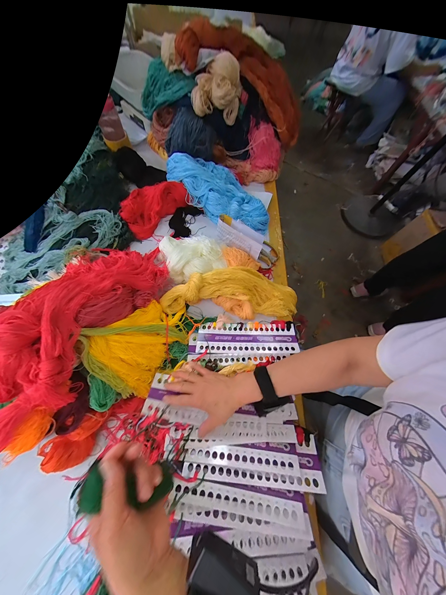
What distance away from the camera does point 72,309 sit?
0.355 m

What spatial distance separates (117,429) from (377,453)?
469 mm

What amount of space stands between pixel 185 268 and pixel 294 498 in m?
0.506

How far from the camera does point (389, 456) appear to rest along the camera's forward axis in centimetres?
19.3

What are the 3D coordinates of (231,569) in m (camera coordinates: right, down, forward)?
(0.007, 0.247, 0.181)

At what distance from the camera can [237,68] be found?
23.15 inches

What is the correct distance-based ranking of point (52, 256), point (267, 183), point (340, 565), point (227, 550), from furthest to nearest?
point (267, 183)
point (52, 256)
point (340, 565)
point (227, 550)

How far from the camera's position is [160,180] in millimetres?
705

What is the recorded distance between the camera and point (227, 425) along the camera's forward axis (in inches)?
15.39

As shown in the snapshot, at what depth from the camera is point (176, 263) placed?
1.724 feet

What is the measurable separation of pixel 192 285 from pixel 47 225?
46.4cm

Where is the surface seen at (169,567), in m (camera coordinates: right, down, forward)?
(-0.051, 0.256, 0.189)

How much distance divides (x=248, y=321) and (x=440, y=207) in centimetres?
201.2

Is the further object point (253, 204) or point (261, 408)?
point (253, 204)

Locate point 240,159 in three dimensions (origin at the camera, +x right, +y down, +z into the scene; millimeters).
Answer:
(67, -531, 766)

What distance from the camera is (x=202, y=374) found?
0.420 metres

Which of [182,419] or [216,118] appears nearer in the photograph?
[182,419]

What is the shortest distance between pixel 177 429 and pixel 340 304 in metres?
1.330

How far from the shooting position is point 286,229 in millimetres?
1619

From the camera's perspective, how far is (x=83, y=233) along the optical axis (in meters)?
0.563

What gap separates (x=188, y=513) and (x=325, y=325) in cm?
116.0

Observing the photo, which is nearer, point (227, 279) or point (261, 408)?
point (261, 408)

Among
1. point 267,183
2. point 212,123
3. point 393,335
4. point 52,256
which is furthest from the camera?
point 267,183
